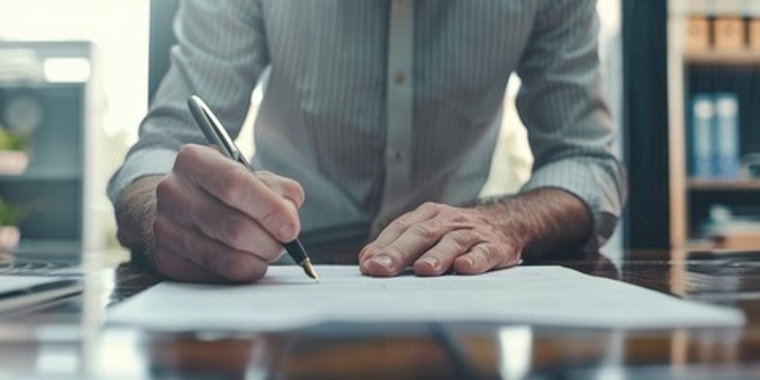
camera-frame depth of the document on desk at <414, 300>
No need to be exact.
That's 63 centimeters.

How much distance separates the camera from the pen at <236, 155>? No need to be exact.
The depth is 76 centimeters.

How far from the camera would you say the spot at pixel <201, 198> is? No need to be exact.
Approximately 74 centimeters.

